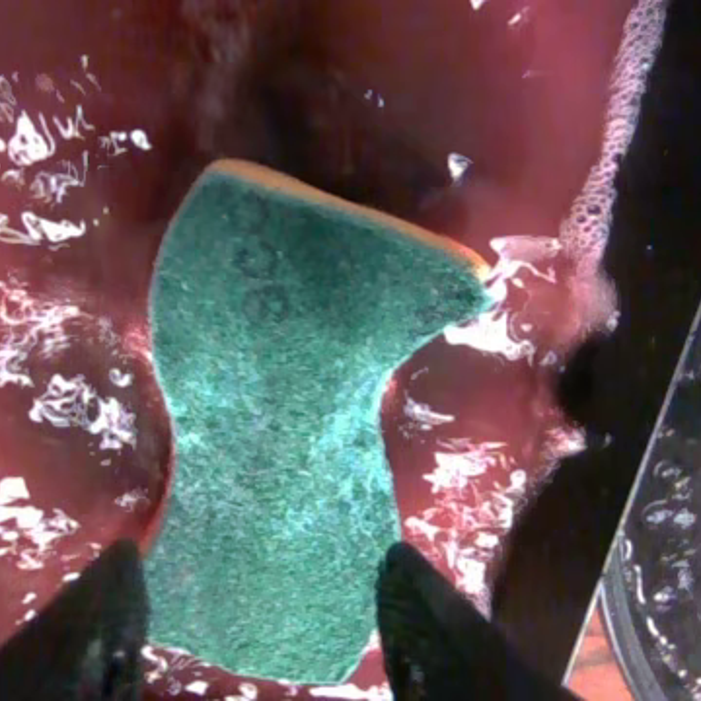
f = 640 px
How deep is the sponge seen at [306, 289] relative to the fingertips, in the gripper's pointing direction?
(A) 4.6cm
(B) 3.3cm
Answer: A
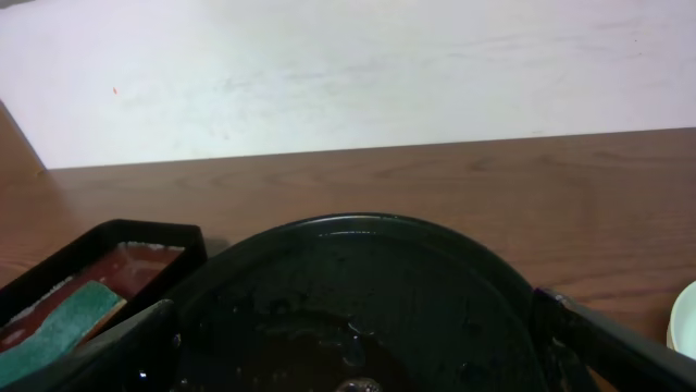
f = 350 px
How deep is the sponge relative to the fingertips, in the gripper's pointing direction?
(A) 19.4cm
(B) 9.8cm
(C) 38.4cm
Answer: A
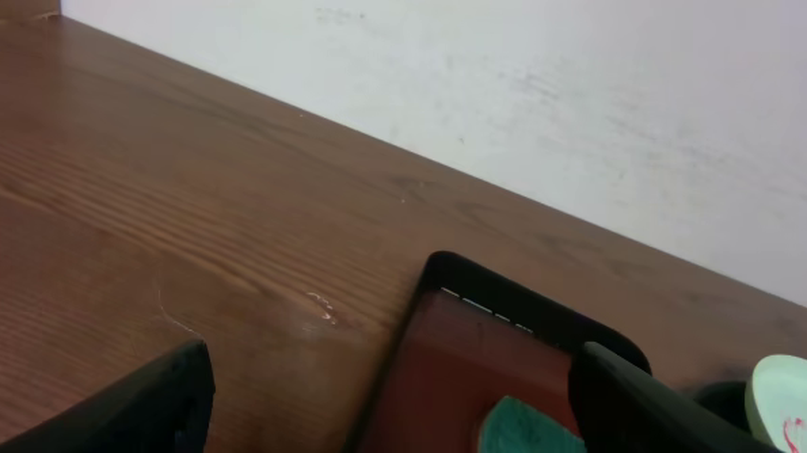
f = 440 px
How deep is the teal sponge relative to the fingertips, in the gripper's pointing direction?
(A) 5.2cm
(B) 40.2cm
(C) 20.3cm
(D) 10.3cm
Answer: D
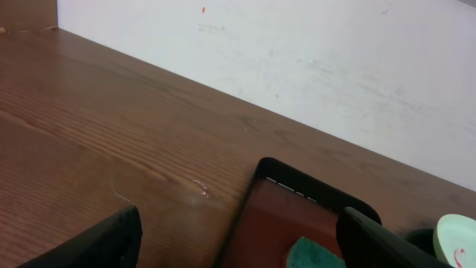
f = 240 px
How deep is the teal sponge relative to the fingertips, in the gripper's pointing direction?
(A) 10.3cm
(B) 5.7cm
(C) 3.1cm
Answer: A
